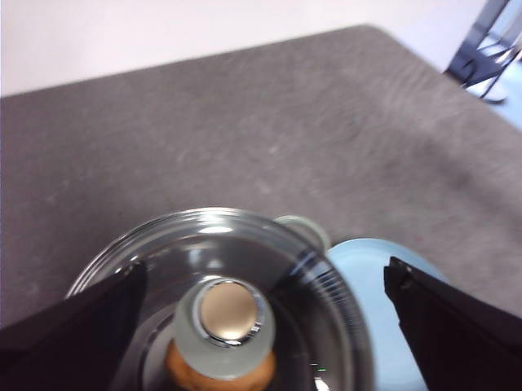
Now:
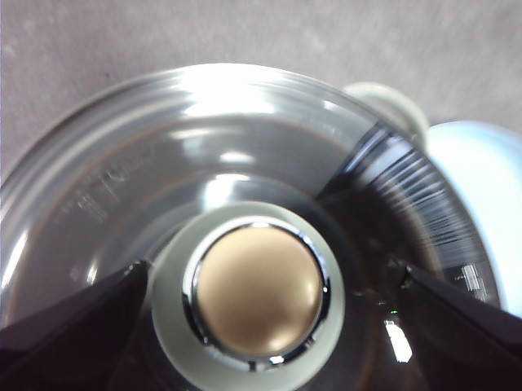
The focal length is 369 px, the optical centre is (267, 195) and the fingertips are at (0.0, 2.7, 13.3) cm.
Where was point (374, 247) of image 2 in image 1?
[306, 322]
